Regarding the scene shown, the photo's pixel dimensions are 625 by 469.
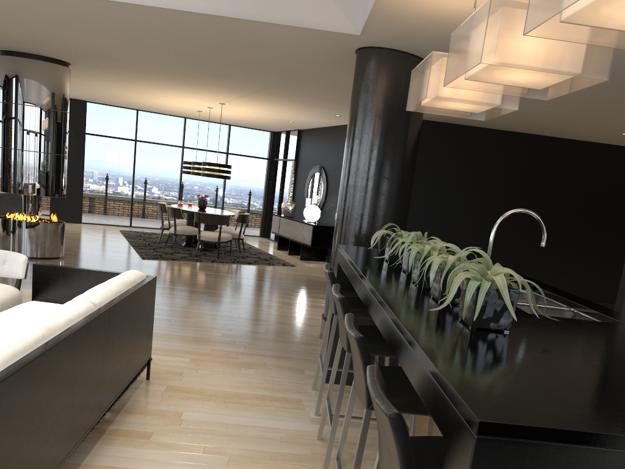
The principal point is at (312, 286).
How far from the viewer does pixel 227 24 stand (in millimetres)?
4604

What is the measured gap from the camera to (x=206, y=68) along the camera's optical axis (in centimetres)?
660

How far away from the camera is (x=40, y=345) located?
2072 millimetres

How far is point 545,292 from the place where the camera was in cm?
295

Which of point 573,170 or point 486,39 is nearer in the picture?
point 486,39

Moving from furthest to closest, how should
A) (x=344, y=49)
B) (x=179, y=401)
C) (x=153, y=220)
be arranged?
(x=153, y=220), (x=344, y=49), (x=179, y=401)

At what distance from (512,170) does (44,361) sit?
8313mm

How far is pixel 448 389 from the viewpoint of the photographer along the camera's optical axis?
4.03 feet

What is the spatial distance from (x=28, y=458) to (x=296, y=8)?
152 inches

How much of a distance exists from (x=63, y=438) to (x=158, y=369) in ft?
5.67

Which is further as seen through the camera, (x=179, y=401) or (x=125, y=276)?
(x=179, y=401)

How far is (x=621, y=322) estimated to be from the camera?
7.46 feet

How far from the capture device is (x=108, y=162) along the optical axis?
12.5m

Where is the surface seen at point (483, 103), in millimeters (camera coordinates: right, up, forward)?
(979, 1048, 3094)

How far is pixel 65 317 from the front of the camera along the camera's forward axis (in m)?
2.34

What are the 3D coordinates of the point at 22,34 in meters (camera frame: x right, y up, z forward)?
(-3.21, 2.79, 5.98)

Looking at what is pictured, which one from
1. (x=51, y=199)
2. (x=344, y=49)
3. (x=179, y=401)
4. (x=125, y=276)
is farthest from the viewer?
(x=51, y=199)

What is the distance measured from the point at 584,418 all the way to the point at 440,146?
813 cm

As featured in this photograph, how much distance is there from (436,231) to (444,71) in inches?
238

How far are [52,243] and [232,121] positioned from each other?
6.09 metres

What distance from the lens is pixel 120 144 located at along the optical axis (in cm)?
1251

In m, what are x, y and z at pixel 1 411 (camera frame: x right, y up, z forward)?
(-1.00, -0.40, 1.73)

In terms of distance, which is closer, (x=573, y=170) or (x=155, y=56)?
(x=155, y=56)
